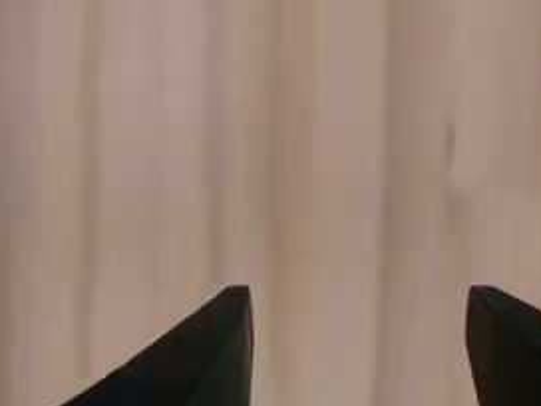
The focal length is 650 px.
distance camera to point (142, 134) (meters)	0.204
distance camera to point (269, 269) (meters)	0.212
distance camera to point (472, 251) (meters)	0.217
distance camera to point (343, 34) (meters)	0.206
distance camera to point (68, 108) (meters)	0.202
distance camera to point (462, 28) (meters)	0.208
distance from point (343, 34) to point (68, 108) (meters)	0.089
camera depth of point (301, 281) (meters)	0.213
